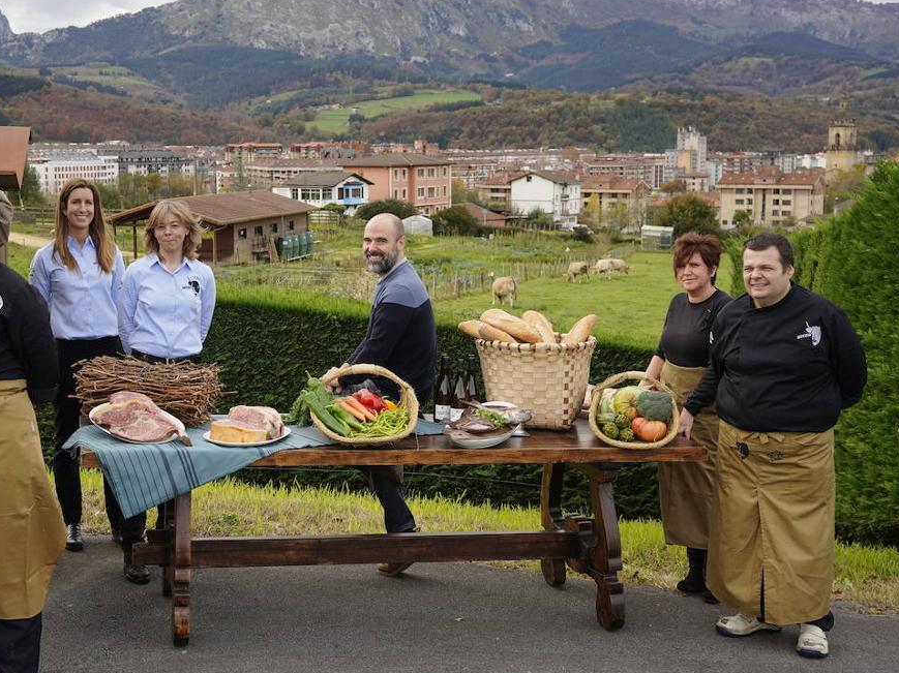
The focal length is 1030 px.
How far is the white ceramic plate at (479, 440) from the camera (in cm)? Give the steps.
Opposite edges: (444, 434), (513, 435)
Real size ~ 28.8 cm
Apparent size = sqrt((513 - 444)**2 + (435 - 434)**2) = 69 px
Distance = focal length * real size / apparent size = 1030 * 28.8 / 69 = 429.9 cm
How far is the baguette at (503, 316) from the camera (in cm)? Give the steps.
Opposite edges: (488, 309), (520, 322)
Real size ~ 15.9 cm
Apparent size = sqrt((520 - 488)**2 + (322 - 309)**2) = 35 px
Distance = focal length * real size / apparent size = 1030 * 15.9 / 35 = 467.9 cm
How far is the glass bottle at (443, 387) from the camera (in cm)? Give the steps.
Opposite edges: (446, 354), (440, 420)
Real size ~ 32.5 cm
Apparent size = sqrt((446 - 440)**2 + (420 - 354)**2) = 66 px
Distance = focal length * real size / apparent size = 1030 * 32.5 / 66 = 507.2 cm
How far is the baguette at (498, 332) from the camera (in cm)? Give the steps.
Opposite edges: (481, 324), (517, 341)
Real size ~ 17.8 cm
Apparent size = sqrt((517 - 481)**2 + (341 - 324)**2) = 40 px
Distance = focal length * real size / apparent size = 1030 * 17.8 / 40 = 458.4 cm
